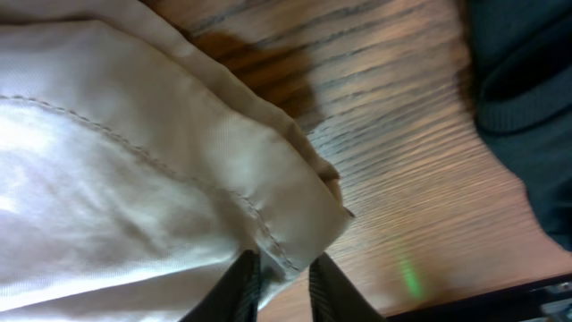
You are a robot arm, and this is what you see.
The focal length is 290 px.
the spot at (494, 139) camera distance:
9 centimeters.
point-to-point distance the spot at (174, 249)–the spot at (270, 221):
3 centimeters.
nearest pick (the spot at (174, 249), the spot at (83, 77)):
The spot at (83, 77).
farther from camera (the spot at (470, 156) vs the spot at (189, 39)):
The spot at (470, 156).
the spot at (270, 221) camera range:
9 centimeters.
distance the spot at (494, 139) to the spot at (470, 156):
3 centimeters.
